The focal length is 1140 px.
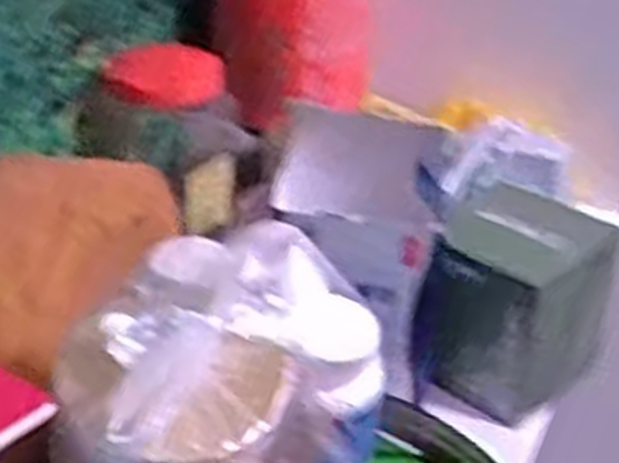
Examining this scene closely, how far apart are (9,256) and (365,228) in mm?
233

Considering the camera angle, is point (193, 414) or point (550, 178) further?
point (550, 178)

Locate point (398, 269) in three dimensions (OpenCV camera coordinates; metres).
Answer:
(0.057, 0.024, 0.739)

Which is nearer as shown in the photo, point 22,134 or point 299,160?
point 299,160

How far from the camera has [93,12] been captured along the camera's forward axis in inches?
35.10

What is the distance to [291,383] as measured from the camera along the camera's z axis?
497 millimetres

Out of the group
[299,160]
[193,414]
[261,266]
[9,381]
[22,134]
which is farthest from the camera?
[22,134]

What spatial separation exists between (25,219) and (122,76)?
0.874ft

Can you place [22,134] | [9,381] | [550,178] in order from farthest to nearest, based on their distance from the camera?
1. [550,178]
2. [22,134]
3. [9,381]

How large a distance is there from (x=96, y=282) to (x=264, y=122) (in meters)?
0.42

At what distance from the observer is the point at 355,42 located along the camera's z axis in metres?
0.99

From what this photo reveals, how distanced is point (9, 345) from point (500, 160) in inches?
18.24

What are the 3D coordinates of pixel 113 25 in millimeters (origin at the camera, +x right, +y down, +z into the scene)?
(-163, -171, 932)

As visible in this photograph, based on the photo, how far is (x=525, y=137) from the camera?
3.032ft

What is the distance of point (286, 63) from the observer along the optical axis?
3.326 feet

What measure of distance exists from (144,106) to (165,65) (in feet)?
0.13

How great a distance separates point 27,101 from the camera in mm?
835

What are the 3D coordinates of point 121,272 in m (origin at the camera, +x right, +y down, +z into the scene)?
(-0.114, 0.025, 0.682)

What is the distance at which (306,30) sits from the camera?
3.254 ft

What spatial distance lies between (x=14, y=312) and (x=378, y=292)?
0.25 metres

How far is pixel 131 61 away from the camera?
85.9 cm

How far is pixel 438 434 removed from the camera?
0.69 m

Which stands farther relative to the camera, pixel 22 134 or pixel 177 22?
pixel 177 22
